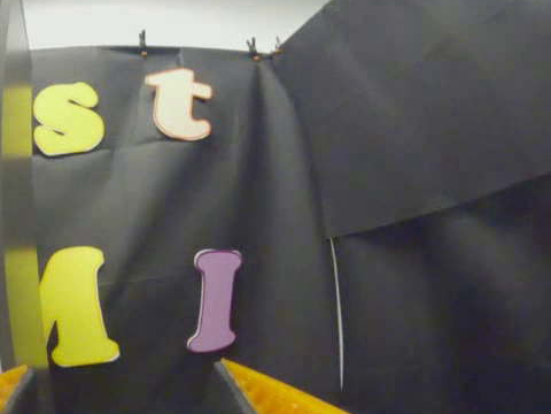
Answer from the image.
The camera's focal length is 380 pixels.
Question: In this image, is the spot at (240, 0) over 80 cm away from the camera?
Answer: Yes

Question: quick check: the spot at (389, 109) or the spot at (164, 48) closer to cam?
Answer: Looks like the spot at (389, 109).

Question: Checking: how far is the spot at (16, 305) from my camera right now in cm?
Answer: That's 29.4 cm.

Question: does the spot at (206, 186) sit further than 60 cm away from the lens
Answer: Yes

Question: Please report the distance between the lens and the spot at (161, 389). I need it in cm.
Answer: Maybe 75.4 cm.

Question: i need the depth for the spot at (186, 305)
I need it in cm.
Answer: 82.3 cm or so.

